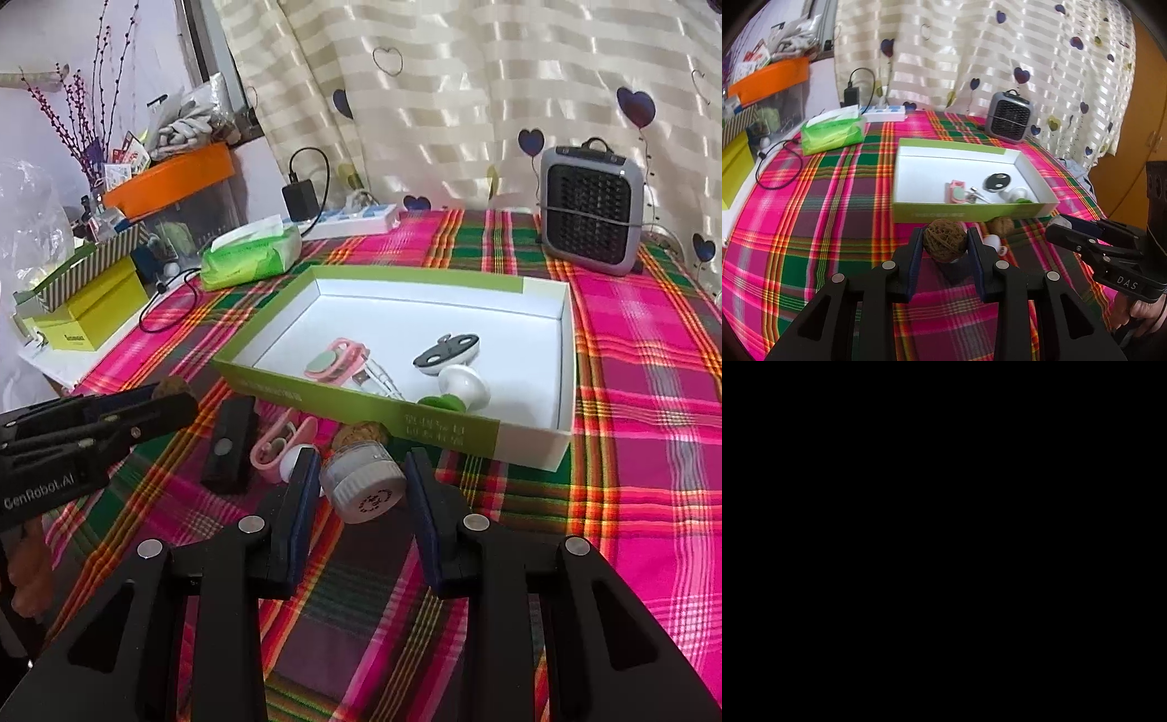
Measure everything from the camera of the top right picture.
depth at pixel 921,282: 14.7 cm.
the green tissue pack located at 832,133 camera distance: 26.8 cm.
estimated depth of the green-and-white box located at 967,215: 20.0 cm.
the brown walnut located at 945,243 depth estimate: 10.7 cm.
